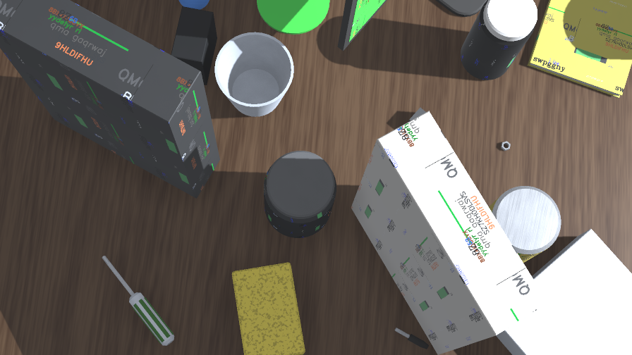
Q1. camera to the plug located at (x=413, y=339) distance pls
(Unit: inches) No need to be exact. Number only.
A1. 43

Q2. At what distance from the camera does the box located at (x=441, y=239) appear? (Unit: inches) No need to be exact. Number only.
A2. 32

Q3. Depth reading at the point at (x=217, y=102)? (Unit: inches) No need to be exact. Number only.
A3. 45

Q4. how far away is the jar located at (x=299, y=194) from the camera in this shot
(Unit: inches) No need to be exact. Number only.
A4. 40

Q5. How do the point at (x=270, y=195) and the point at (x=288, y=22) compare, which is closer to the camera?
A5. point at (x=270, y=195)

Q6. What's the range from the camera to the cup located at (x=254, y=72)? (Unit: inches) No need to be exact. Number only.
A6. 45

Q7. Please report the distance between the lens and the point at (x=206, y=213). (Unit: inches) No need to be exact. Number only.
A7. 44

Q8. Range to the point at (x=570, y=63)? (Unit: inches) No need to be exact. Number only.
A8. 46

